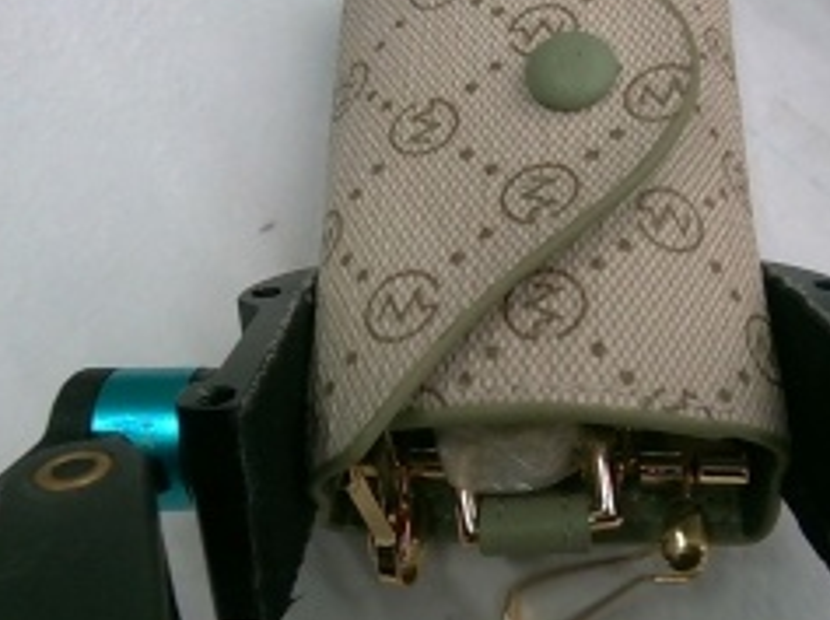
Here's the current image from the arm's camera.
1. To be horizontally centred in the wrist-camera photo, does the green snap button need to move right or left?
left
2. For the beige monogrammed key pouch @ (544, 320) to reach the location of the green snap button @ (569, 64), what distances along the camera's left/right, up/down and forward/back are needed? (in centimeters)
right: 0.3 centimeters, up: 2.9 centimeters, forward: 0.7 centimeters
